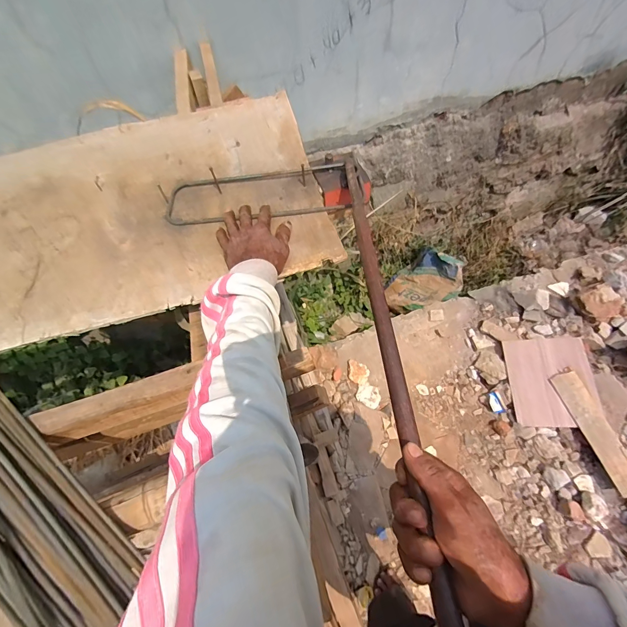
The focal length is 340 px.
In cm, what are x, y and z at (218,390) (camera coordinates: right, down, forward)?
(-8.2, 6.7, 29.5)

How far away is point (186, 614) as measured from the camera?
172 millimetres

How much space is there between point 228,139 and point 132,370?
169.6 cm

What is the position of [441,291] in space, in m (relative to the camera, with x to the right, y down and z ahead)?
(0.737, -0.129, 1.955)

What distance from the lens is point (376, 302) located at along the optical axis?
429mm

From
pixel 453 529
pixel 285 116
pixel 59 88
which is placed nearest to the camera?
pixel 453 529

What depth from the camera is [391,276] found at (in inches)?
86.27

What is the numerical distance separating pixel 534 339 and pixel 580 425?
0.348m

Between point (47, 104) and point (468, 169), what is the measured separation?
1827 mm

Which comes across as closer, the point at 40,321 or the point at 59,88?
the point at 40,321

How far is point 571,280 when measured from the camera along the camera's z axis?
5.231 ft

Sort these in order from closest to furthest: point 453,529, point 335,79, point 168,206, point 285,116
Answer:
point 453,529
point 168,206
point 285,116
point 335,79

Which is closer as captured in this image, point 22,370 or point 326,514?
point 326,514

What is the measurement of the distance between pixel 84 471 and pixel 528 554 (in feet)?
5.289

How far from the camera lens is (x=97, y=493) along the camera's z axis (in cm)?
61.5

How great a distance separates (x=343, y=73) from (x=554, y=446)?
161.1 cm

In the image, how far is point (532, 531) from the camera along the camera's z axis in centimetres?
113.9

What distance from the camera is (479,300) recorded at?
5.266 ft

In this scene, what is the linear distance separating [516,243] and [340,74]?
1536 millimetres

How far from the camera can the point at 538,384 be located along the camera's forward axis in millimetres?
1331

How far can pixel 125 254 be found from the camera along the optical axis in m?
0.565

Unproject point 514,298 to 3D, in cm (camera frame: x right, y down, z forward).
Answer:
(92.5, -6.8, 156.1)
